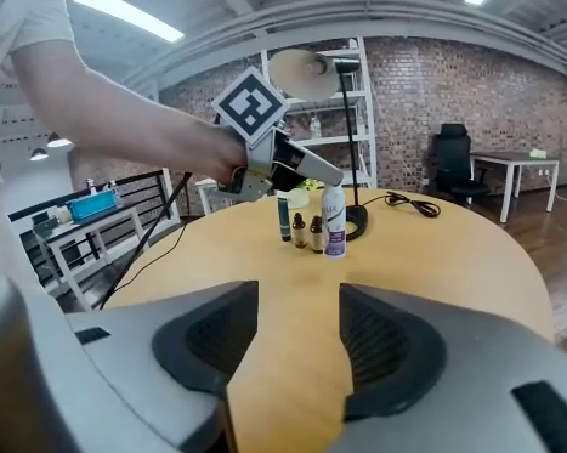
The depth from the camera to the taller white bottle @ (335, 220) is 0.268 metres.
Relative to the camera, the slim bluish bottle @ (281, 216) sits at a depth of 0.450 metres.
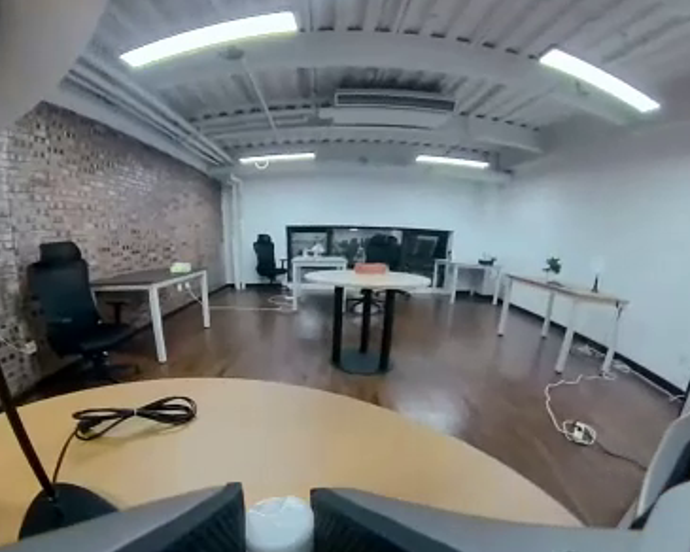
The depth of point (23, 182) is 1.326 metres.
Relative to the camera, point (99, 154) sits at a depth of 2.216 metres.
